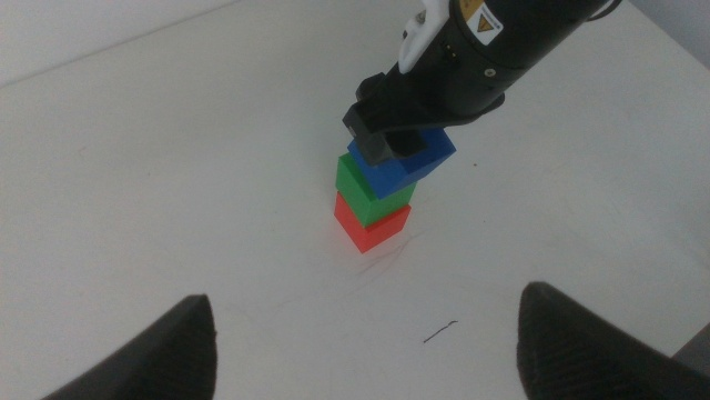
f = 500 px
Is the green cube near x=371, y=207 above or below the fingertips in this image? above
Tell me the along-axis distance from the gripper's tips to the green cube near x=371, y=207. about 28 centimetres
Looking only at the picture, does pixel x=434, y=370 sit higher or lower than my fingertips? lower
